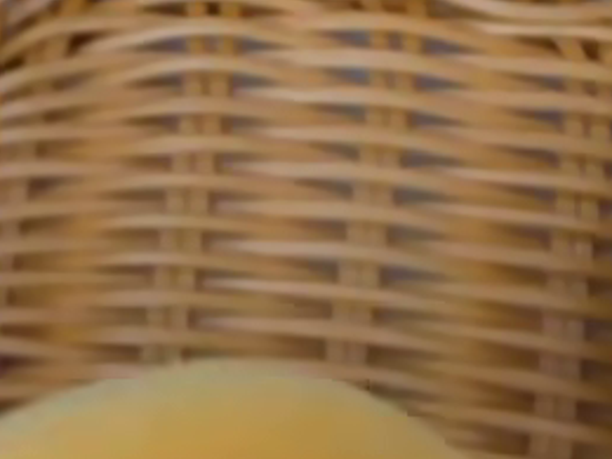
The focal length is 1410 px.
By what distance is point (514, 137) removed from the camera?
0.646 feet

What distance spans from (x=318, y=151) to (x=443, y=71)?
0.065ft

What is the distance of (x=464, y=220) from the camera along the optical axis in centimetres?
19.4

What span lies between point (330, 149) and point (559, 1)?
0.117 ft

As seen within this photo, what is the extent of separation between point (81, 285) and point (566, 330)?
0.07 metres

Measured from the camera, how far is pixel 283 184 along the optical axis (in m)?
0.20

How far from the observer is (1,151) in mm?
197

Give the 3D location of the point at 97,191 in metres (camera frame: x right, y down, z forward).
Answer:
(-0.029, -0.005, 0.196)

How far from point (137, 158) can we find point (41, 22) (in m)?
0.02

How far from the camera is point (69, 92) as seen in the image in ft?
0.65

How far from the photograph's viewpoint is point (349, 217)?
0.20 meters

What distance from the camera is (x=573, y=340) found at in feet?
0.64

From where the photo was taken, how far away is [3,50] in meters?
0.20

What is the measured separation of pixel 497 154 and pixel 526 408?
3.5cm

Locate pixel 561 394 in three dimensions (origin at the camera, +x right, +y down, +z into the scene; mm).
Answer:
(34, 22, 194)

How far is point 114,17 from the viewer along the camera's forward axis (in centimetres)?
19.6

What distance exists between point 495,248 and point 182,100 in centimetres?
4.7

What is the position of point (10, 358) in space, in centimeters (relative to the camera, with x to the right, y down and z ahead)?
(-4.0, 1.8, 19.0)
